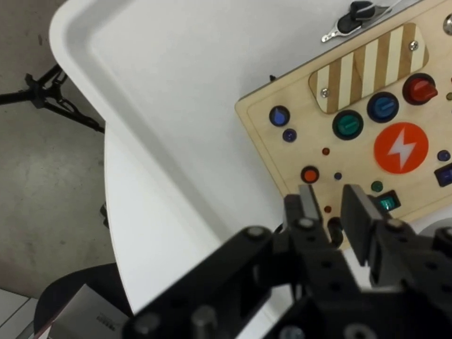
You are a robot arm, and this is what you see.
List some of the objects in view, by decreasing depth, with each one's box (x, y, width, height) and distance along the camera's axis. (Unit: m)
- black chair: [33, 263, 100, 70]; 0.673 m
- white cardboard box: [34, 285, 94, 54]; 0.631 m

